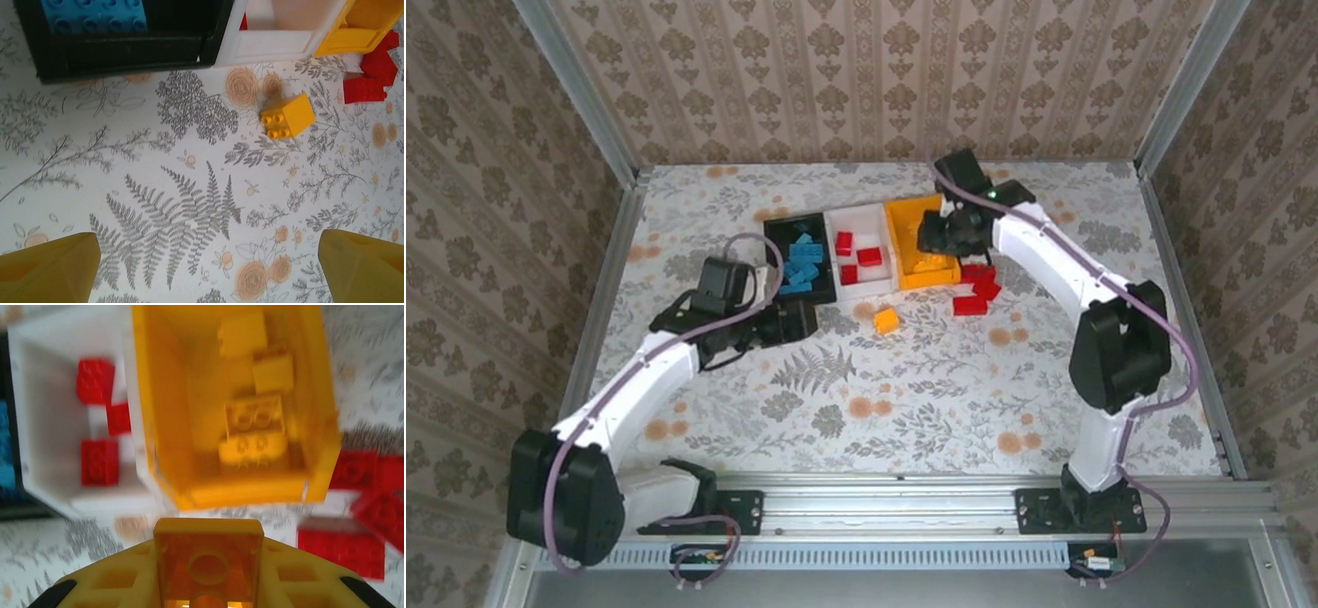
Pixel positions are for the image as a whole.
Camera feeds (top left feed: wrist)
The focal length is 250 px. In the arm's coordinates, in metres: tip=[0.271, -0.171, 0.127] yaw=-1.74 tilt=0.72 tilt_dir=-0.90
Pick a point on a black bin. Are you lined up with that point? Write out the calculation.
Black bin: at (126, 53)
Spot straight below the gripper: (135, 204)
Gap right in the image: about -0.016 m
Gap up in the image: about 0.100 m
Image right, in the arm's axes = (cos(yaw), sin(yaw)) = (cos(-1.74), sin(-1.74)) = (-0.168, -0.986)
Image up, in the arm's axes = (-sin(yaw), cos(yaw)) = (0.986, -0.168)
Move = gap right * image right + gap up * image up = -0.016 * (-0.168, -0.986) + 0.100 * (0.986, -0.168) = (0.101, -0.001) m
Goal = tip + move = (0.271, -0.171) + (0.101, -0.001) = (0.372, -0.172) m
Length of the move = sqrt(0.101^2 + (-0.001)^2) = 0.101 m
Lined up (within 0.02 m)? 0.101 >= 0.02, so no
